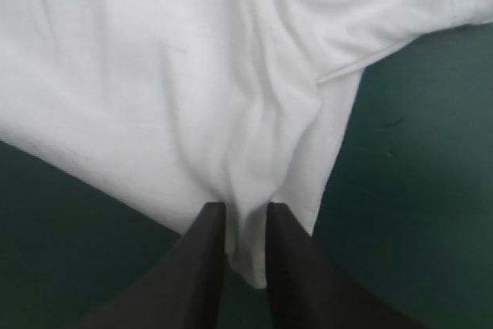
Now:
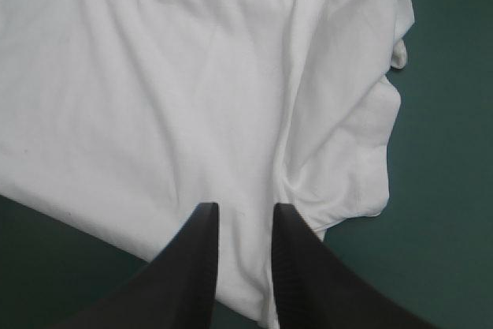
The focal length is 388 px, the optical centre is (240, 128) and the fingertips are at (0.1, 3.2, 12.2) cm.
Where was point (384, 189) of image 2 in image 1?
out of view
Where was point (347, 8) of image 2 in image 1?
out of view
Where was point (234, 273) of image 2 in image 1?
[173, 170]
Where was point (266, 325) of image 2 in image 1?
[237, 267]
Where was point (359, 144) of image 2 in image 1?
out of view
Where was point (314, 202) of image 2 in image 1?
[341, 0]
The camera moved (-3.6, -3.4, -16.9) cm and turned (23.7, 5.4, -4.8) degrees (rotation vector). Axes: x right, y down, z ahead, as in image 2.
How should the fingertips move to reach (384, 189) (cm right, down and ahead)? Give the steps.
Match in image 1: out of view, so can't triangulate
Depth: about 29.3 cm
Right of the camera = (x - centre x) * depth / focal length = (384 - 240) * 29.3 / 388 = 10.9 cm
Down from the camera = (y - centre y) * depth / focal length = (189 - 128) * 29.3 / 388 = 4.6 cm
From the fingertips = (right, down, depth) - fingertips = (10.9, 4.6, 29.3) - (0.1, 3.2, 12.2) = (10.8, 1.4, 17.1) cm
Between the fingers? no
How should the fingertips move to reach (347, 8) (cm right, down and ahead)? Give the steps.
Match in image 1: out of view, so can't triangulate
Depth: about 33.5 cm
Right of the camera: about 9.1 cm
Down from the camera: about -10.3 cm
From the fingertips = (right, down, depth) - fingertips = (9.1, -10.3, 33.5) - (0.1, 3.2, 12.2) = (9.0, -13.5, 21.3) cm
Between the fingers? no
